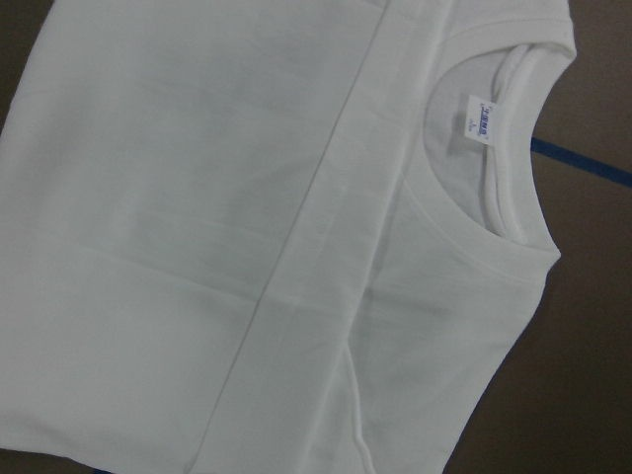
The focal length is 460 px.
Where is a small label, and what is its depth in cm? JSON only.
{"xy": [481, 111], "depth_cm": 31.0}
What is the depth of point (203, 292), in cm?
28.7
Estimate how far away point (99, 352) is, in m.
0.278
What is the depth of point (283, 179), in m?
0.302
